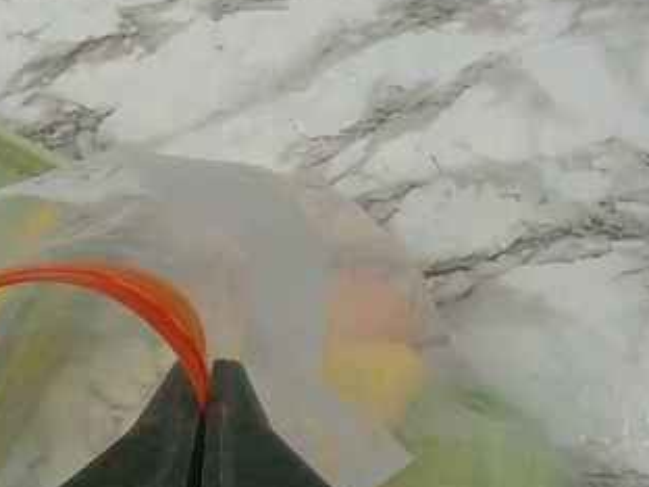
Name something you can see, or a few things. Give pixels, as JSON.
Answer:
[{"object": "zipper", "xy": [21, 275]}]

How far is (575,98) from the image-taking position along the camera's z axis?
0.43 meters

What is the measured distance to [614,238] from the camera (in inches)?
15.76

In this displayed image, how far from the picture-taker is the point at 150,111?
0.49 metres

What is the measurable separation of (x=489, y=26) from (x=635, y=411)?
21.3cm

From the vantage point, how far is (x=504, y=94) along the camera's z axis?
438mm

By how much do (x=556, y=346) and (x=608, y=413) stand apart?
0.121 feet

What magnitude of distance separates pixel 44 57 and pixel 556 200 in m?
0.34

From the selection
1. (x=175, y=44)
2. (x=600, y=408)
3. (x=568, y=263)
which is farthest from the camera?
(x=175, y=44)

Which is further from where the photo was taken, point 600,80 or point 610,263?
point 600,80

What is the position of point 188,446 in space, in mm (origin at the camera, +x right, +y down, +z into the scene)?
(-17, 26, 101)

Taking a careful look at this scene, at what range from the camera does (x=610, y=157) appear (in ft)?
1.36

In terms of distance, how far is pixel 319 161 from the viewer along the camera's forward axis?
1.486 ft

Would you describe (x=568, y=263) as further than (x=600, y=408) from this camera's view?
Yes

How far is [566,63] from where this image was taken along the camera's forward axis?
0.43 meters

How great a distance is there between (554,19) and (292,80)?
14.4 cm

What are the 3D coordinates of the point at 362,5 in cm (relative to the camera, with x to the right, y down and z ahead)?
(2.1, -13.7, 47.9)

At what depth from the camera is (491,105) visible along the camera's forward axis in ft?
1.44
